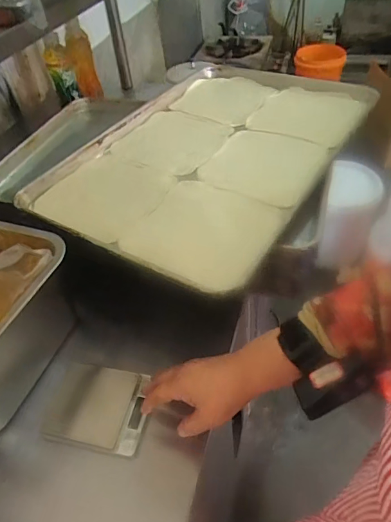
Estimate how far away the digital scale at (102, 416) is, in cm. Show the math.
Edge pixels: (51, 401), (145, 423)
True span ≈ 12.6 cm
Span in the image = √((145 - 51)² + (423 - 401)²) = 97 px
Focal length ≈ 390 px
Distance = focal length × true span / span in the image = 390 × 12.6 / 97 = 50.7 cm
